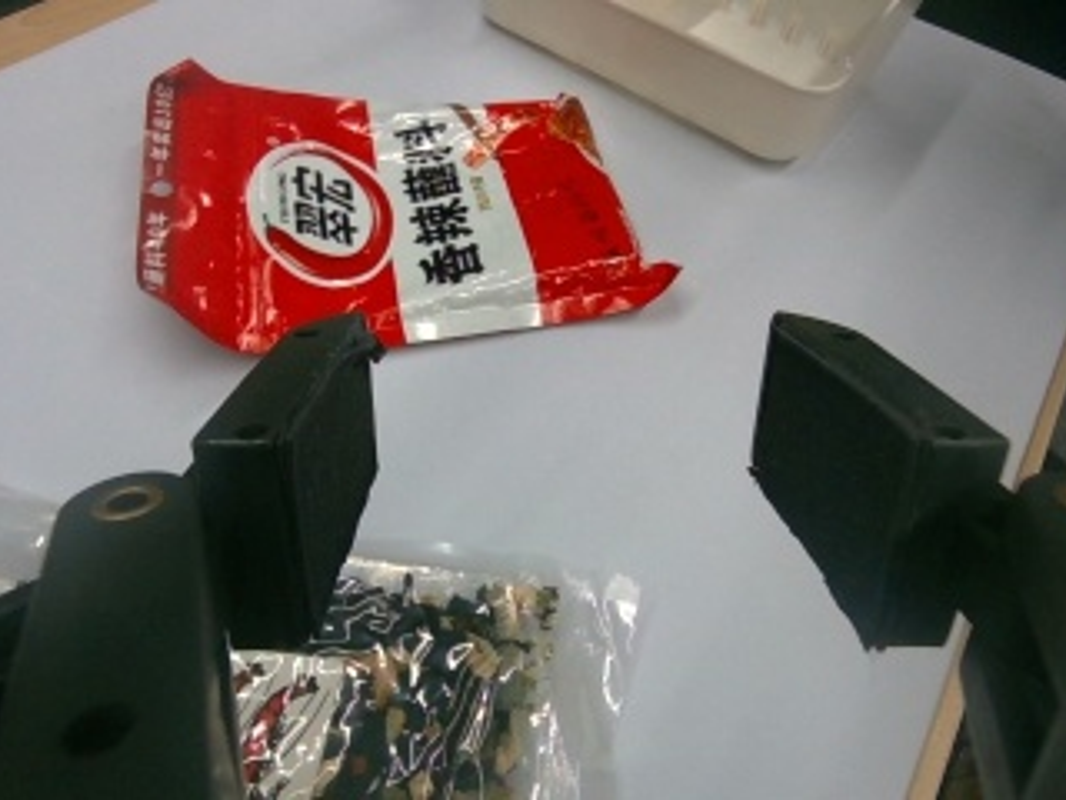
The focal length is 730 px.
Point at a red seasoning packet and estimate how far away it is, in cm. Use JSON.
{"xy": [428, 218], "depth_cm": 32.9}
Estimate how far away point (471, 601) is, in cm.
23.0
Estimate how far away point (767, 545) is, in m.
0.27
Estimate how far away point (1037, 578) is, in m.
0.07
